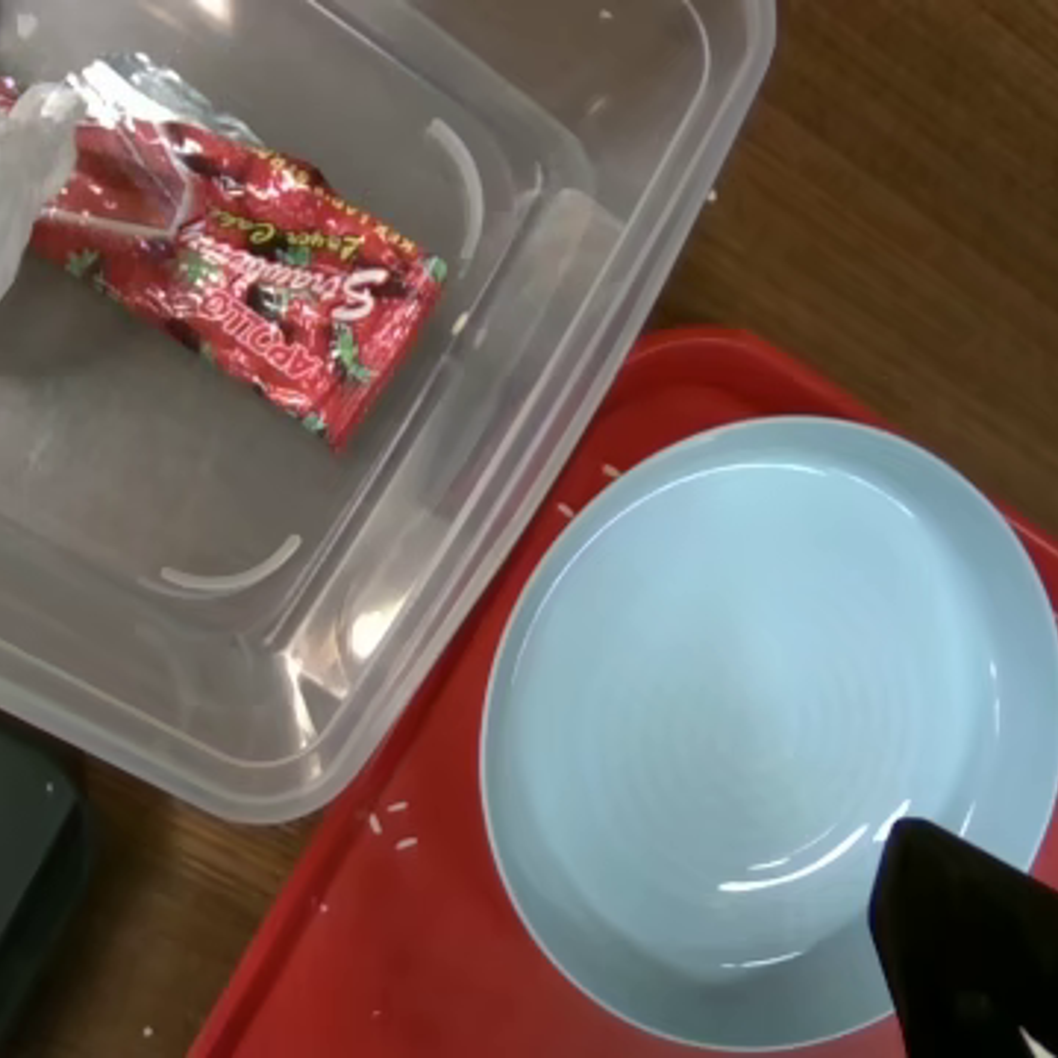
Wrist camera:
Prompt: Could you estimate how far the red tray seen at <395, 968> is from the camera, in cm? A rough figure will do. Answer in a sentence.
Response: Seen from the camera, the red tray seen at <395, 968> lies at a depth of 28 cm.

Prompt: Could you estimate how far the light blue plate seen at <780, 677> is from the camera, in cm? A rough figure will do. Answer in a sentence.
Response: Seen from the camera, the light blue plate seen at <780, 677> lies at a depth of 29 cm.

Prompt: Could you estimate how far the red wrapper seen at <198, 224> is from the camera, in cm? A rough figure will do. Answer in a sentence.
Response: Seen from the camera, the red wrapper seen at <198, 224> lies at a depth of 23 cm.

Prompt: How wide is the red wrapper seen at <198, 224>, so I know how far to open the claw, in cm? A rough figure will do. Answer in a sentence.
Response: The width across the red wrapper seen at <198, 224> works out to 5 cm.

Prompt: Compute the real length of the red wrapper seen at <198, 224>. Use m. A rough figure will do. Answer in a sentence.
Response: A ruler laid along the red wrapper seen at <198, 224> would read about 0.09 m.

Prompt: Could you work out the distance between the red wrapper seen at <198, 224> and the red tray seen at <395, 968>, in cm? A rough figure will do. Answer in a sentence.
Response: The Euclidean distance from the red wrapper seen at <198, 224> to the red tray seen at <395, 968> measures 21 cm.

